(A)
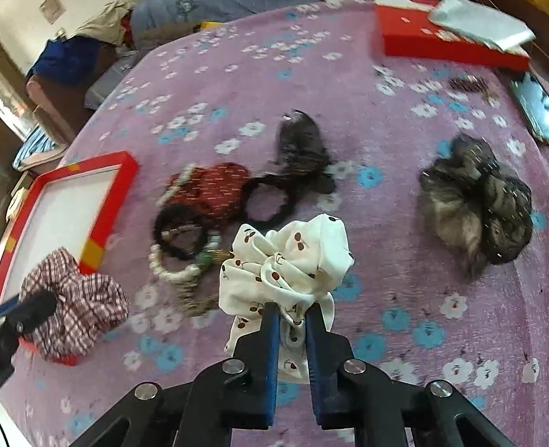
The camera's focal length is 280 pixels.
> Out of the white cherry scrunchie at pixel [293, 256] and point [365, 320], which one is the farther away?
point [365, 320]
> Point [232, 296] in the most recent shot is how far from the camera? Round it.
13 cm
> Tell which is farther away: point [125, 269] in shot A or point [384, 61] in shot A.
point [384, 61] in shot A
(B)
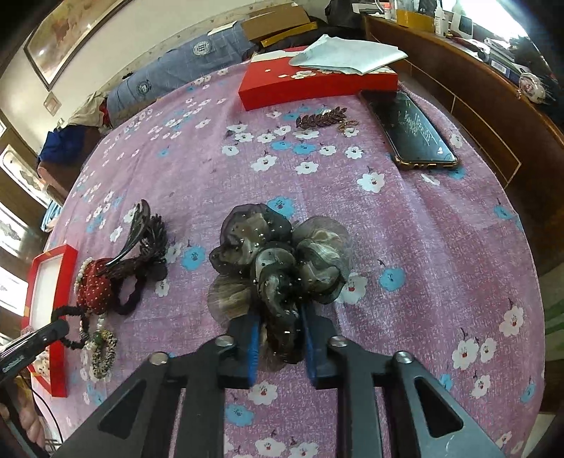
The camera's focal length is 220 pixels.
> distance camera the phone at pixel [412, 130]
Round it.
18 cm
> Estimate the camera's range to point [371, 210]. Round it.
16 cm
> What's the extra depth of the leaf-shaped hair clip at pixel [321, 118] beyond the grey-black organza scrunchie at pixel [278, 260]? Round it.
11 cm
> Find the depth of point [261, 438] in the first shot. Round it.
15 cm
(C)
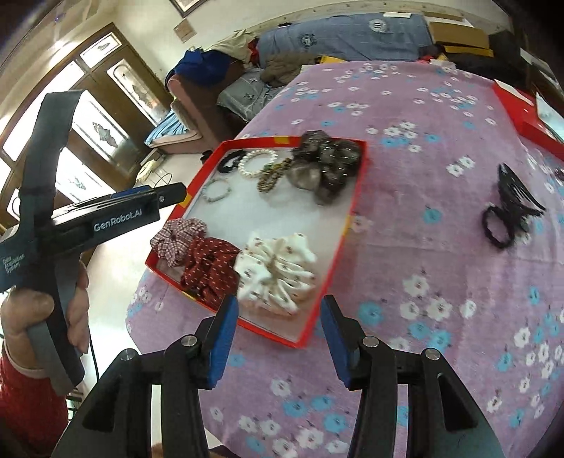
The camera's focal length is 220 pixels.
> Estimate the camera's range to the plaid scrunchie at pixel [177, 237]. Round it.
28 cm
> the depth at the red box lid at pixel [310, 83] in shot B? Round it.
23 cm
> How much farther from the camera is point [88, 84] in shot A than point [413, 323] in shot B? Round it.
130 cm
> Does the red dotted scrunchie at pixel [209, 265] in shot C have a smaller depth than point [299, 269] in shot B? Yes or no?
no
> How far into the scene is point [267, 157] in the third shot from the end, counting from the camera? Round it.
27 cm
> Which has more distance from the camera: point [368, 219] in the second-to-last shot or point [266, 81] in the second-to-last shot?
point [266, 81] in the second-to-last shot
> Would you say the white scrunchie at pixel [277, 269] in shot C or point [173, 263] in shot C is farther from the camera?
point [173, 263] in shot C
